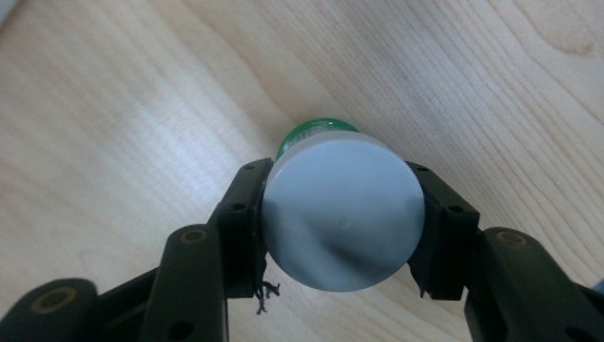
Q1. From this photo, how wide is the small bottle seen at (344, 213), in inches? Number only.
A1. 1.6

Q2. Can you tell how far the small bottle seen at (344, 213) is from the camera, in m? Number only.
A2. 0.077

